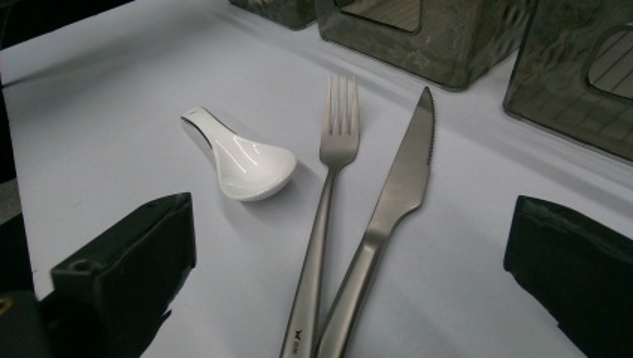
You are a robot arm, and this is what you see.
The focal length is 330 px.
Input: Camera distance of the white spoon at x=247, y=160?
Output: It's 19.2 cm away.
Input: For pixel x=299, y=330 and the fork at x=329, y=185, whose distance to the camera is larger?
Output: Looks like the fork at x=329, y=185.
